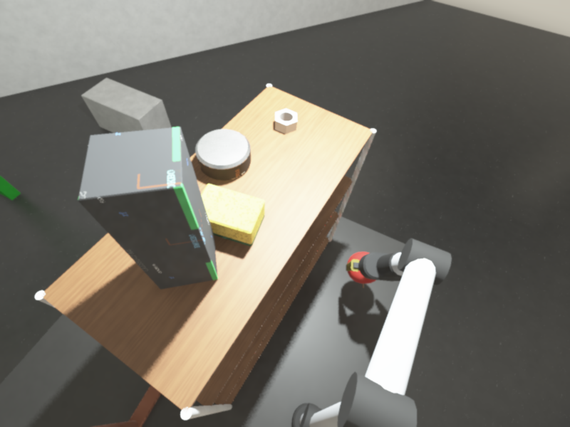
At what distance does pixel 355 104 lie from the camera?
2527mm

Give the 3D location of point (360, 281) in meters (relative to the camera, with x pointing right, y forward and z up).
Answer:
(0.180, 0.708, -0.161)

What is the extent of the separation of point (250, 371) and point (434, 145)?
87.35 inches

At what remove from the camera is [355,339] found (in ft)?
2.54

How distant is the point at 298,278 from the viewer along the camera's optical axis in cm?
69.6

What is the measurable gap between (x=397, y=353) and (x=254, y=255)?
207mm

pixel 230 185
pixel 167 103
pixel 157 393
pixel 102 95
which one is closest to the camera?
pixel 230 185

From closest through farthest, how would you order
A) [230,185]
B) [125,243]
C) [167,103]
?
[125,243] < [230,185] < [167,103]

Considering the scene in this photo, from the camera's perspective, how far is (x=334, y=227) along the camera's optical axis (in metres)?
0.85

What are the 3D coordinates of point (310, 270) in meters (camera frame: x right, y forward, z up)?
(0.073, 0.863, -0.166)

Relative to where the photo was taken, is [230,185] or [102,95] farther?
[102,95]

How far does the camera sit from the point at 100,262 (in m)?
0.39

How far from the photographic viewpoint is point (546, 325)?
161.8cm

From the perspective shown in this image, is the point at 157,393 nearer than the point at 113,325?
No

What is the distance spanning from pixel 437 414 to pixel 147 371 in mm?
1544

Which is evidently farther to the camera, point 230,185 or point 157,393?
point 157,393

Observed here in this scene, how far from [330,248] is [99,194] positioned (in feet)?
2.50

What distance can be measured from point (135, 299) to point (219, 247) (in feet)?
0.39

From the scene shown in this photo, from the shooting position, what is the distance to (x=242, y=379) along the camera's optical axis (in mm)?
707

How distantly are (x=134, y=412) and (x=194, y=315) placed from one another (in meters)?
0.49

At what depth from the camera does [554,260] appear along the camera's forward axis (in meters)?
1.84

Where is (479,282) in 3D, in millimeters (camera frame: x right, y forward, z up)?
(1124, 1728, -402)

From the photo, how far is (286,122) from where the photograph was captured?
52.2 centimetres
